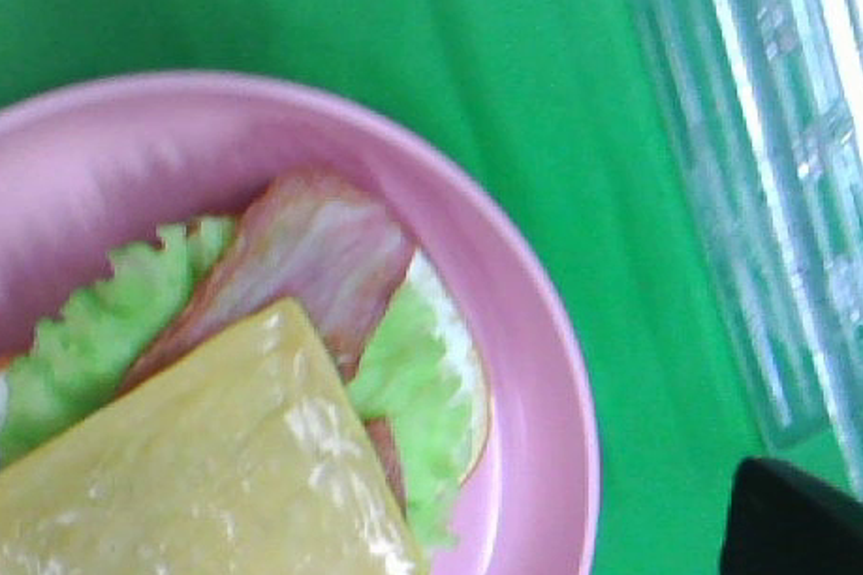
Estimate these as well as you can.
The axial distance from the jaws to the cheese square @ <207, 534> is 8.6 centimeters.
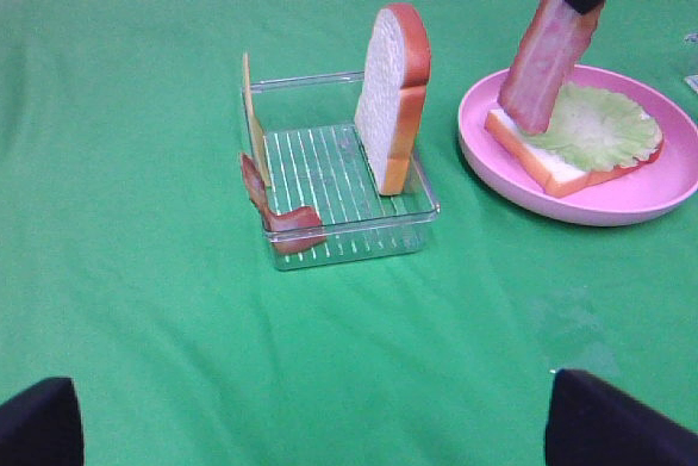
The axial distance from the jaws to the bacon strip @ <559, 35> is 36.8 centimeters.
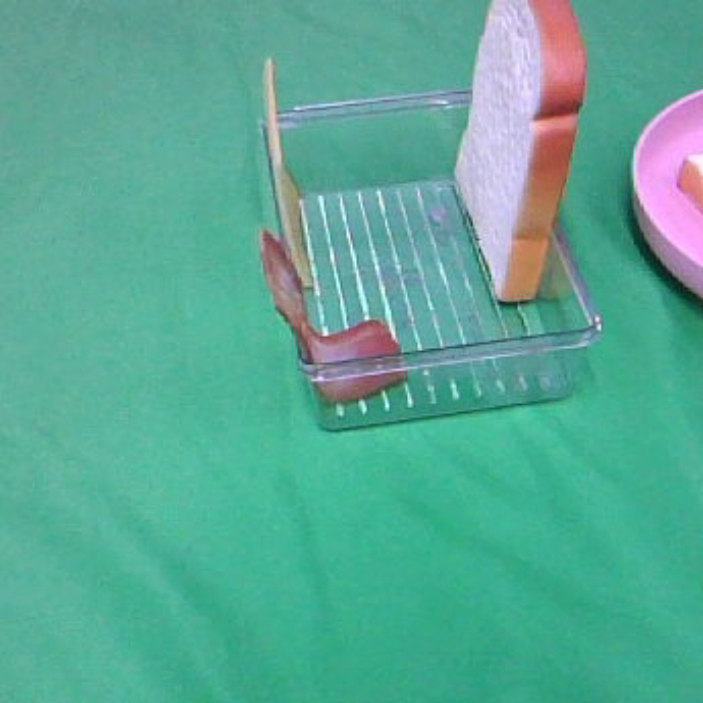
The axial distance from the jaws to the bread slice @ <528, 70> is 36.4 centimeters.
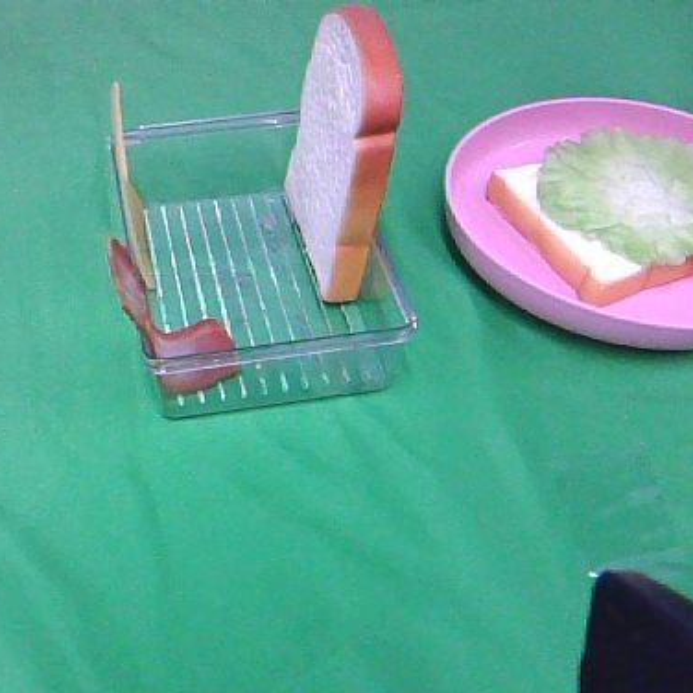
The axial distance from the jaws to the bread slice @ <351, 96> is 36.4 centimeters.
